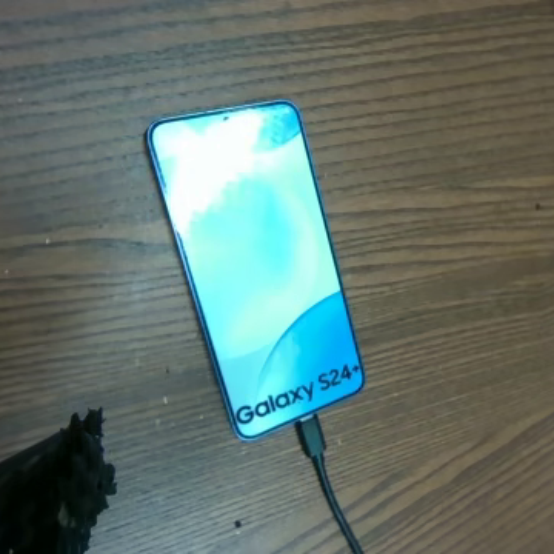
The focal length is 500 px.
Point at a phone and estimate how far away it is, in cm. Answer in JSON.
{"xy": [231, 160], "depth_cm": 23.9}
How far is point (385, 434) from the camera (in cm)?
29.4
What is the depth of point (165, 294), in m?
0.235
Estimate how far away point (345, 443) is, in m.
0.282
